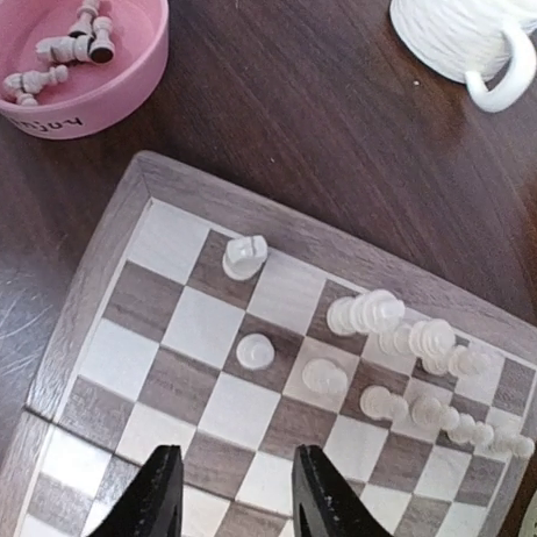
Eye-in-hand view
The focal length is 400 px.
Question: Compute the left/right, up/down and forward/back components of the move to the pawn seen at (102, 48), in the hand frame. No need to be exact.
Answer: About 78mm left, 117mm up and 172mm forward.

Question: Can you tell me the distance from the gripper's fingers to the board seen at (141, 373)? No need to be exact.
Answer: I'd put it at 92mm.

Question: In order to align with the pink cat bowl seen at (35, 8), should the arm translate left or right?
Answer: left

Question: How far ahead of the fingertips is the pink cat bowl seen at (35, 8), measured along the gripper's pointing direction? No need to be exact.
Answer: 204mm ahead.

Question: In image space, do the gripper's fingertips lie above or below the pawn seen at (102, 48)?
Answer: The gripper's fingertips appear below the pawn seen at (102, 48) in the picture.

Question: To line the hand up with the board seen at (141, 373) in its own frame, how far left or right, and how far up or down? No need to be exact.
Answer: Go 43mm left and 33mm down.

